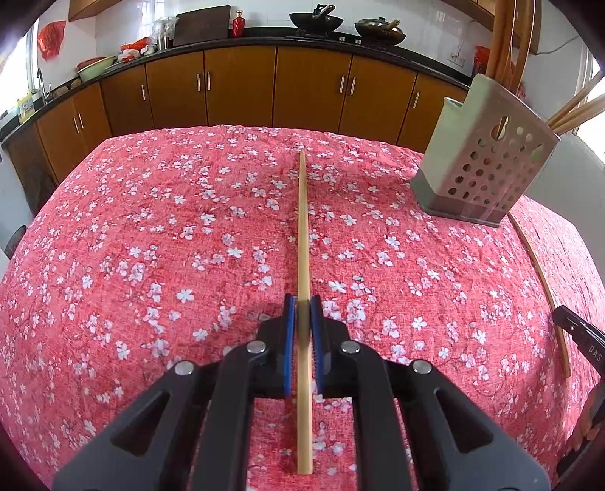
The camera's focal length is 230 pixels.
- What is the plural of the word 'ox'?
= Oxen
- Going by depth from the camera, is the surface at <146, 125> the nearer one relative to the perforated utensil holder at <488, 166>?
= no
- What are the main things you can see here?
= Wooden sticks, a perforated holder, flowered cloth, pans, cabinets, black grippers
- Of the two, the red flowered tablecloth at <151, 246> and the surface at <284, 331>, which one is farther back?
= red flowered tablecloth at <151, 246>
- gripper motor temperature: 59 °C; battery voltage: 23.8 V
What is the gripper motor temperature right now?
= 59 °C
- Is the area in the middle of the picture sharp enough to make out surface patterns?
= Yes, the middle of the picture is clear enough to make out fine patterns.
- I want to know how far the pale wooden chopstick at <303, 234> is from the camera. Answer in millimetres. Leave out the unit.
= 159
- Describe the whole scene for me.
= A black gripper reaches over a surface covered in a red cloth with small white flowers, with a pale wooden stick lying between its jaws. A perforated holder with more sticks stands at the right, and part of another black gripper shows at the right edge. Behind is a kitchen with brown cabinets, a dark counter and two pans.
